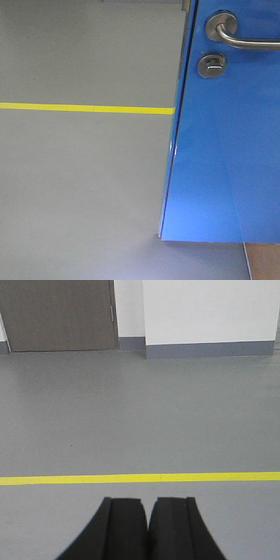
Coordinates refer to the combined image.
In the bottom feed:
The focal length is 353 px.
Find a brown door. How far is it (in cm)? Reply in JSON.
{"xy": [55, 311], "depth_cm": 278.7}
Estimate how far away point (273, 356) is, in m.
2.604
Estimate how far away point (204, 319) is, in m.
2.539
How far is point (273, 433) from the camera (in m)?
1.743
